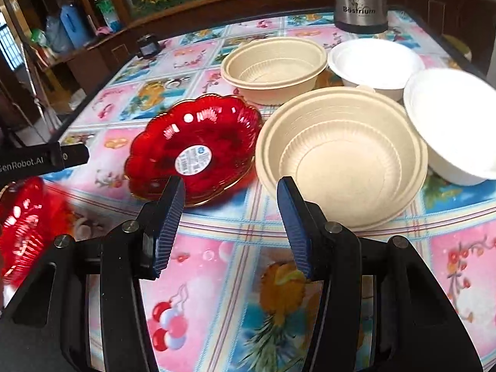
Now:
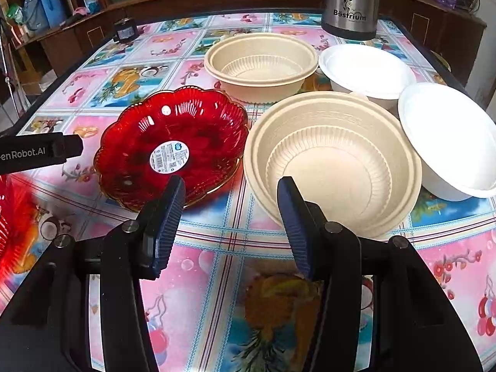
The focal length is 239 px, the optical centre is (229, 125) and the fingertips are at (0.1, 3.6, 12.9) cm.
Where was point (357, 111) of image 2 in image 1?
[364, 103]
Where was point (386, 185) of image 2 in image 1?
[396, 173]
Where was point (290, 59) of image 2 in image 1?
[302, 59]
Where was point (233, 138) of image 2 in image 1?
[249, 139]
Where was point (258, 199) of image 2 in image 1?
[271, 194]
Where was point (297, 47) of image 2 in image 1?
[307, 47]
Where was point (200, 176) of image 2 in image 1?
[221, 175]
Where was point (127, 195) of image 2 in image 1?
[156, 196]
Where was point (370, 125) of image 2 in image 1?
[378, 116]
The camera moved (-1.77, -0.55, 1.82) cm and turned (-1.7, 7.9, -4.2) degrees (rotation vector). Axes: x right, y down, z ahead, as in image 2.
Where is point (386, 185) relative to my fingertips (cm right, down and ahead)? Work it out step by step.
In image 1: (396, 173)
Lens distortion: noticeable, but triangulation still works here
With the camera's turn undone = (396, 173) rotated by (1.7, -7.9, 4.2) degrees = (347, 172)
Shift in x = 347 − 386 = -39 px
Pixels from centre = 347 − 229 = 118 px
Depth = (focal length × move right − pixels from centre × move ahead) ÷ shift = (239 × (-1.77) − 118 × 1.82) ÷ (-39) = (-423.03 − 214.76) ÷ (-39) = -637.79 ÷ (-39) = 16.4 cm
Right of the camera ≈ 13.1 cm
Down from the camera ≈ 5.0 cm
Offset = (right, down, depth) − fingertips = (13.1, 5.0, 16.4) − (0.1, 3.6, 12.9) = (13.0, 1.4, 3.5) cm
Between the fingers? no
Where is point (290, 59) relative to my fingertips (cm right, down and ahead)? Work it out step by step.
In image 1: (302, 59)
Lens distortion: too large to triangulate
Depth ≈ 33.0 cm
Right of the camera ≈ 8.8 cm
Down from the camera ≈ -9.6 cm
Offset = (right, down, depth) − fingertips = (8.8, -9.6, 33.0) − (0.1, 3.6, 12.9) = (8.7, -13.2, 20.1) cm
Between the fingers? no
